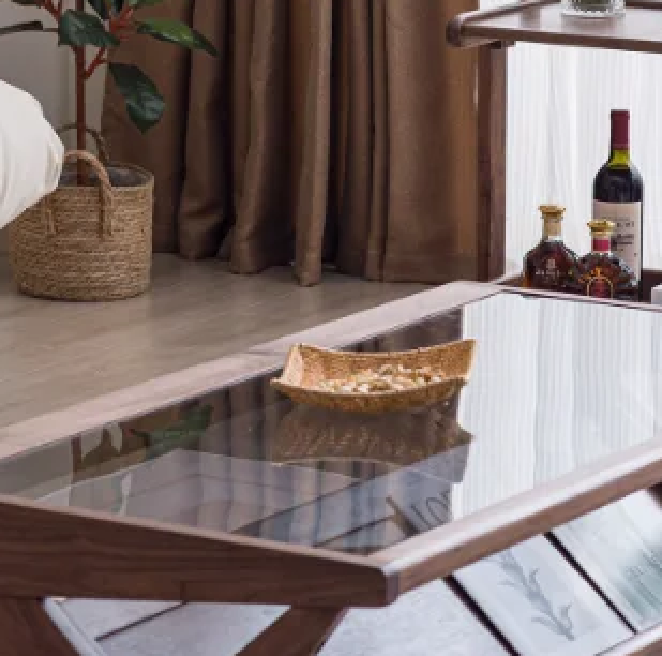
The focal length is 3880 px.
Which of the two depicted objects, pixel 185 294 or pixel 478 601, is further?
pixel 185 294

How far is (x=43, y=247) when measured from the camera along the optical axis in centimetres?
736

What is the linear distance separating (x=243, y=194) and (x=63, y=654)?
4.66 metres

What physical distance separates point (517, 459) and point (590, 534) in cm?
69

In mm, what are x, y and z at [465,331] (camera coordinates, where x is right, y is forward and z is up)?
(150, 4310, -4)

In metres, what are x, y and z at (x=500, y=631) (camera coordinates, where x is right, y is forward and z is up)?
(0.17, 3.89, -0.30)

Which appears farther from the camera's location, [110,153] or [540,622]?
[110,153]

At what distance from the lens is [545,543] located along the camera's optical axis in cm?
413

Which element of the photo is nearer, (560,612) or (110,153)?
(560,612)

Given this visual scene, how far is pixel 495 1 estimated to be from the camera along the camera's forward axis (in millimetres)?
7589

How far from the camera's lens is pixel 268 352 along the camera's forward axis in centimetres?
406

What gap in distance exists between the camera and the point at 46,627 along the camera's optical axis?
3248 mm

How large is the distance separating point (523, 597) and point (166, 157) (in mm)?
4179

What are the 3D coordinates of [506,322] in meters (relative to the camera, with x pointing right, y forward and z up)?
(0.20, 4.38, 0.01)

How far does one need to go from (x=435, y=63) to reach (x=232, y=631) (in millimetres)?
3945

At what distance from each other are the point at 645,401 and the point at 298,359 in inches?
13.8

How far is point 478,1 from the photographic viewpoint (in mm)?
7475

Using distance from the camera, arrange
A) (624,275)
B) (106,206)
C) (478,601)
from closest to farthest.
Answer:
(478,601)
(624,275)
(106,206)

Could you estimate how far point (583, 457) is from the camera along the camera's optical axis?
3558mm

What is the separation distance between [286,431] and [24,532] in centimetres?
51

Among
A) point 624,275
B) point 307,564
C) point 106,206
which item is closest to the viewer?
point 307,564

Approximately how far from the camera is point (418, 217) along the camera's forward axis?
25.0 ft

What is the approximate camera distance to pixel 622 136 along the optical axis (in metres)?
5.51
